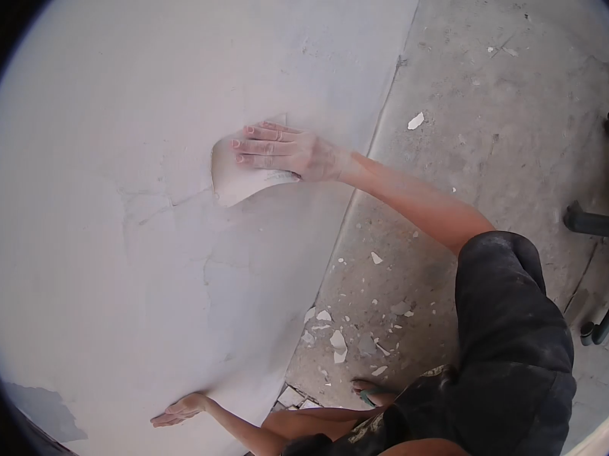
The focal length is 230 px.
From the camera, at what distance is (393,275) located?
0.521m

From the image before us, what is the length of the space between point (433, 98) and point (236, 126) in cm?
44.0

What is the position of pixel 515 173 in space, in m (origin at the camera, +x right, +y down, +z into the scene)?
(0.435, -0.117, 0.329)

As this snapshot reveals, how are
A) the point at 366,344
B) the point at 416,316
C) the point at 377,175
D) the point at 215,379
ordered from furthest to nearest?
the point at 366,344, the point at 416,316, the point at 215,379, the point at 377,175

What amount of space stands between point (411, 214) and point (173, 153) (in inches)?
11.63

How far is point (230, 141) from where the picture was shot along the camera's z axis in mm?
241

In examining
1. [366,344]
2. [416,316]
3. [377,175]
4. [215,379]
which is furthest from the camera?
[366,344]

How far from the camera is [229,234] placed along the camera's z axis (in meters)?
0.309

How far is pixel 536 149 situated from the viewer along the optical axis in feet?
0.941

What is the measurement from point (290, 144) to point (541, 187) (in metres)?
0.522

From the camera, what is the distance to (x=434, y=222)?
0.273 meters

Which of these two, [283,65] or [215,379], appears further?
[215,379]

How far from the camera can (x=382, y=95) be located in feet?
1.504

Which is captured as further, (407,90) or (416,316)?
(416,316)

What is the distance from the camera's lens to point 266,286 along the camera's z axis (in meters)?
0.431

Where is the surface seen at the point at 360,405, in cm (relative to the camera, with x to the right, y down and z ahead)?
(17.9, 63.5, 63.8)

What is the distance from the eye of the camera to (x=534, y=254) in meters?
0.164

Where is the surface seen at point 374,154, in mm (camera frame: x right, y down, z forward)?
(161, -174, 514)

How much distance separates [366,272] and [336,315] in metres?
0.171

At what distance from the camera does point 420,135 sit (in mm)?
445

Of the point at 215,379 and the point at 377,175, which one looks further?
the point at 215,379

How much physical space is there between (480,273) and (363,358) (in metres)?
0.522

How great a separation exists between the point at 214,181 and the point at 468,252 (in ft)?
1.022
